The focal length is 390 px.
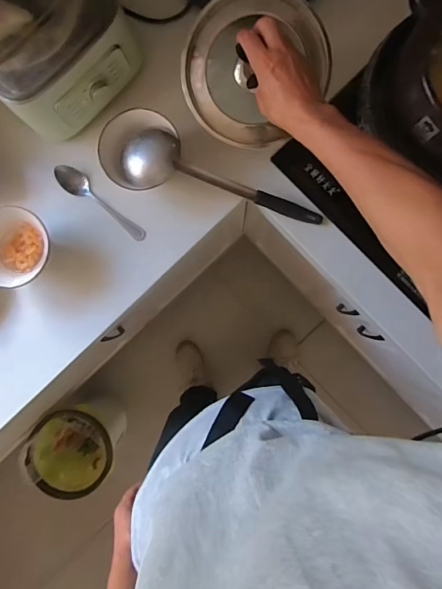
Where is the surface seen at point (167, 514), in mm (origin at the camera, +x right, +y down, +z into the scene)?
(-50, 202, 364)

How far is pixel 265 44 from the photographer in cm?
44.0

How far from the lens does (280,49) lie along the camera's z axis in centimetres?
42.6

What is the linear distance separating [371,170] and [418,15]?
0.864ft

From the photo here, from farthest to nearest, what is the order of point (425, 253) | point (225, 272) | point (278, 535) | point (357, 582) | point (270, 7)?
point (225, 272)
point (270, 7)
point (425, 253)
point (278, 535)
point (357, 582)

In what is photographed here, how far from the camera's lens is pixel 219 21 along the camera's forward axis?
20.01 inches

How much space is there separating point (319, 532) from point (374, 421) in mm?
1135

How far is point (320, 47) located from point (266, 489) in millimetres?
542

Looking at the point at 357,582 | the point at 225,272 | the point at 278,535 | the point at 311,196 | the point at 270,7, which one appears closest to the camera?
the point at 357,582

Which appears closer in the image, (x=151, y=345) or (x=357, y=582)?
(x=357, y=582)

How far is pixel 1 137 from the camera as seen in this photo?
601mm

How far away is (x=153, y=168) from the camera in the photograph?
0.573m

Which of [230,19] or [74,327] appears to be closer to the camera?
[230,19]

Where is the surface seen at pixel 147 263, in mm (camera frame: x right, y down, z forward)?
(-121, -52, 634)

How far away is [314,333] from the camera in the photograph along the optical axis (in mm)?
1383

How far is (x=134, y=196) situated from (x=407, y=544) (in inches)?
22.06

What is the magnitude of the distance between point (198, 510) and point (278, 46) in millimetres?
492

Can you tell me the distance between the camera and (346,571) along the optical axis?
0.734 feet

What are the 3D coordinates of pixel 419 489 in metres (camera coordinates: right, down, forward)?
(0.115, 0.113, 0.231)

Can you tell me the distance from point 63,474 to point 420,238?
3.796 ft

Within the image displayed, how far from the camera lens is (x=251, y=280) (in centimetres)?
142.3

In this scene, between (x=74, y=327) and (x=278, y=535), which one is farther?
(x=74, y=327)

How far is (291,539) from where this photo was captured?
25.5cm
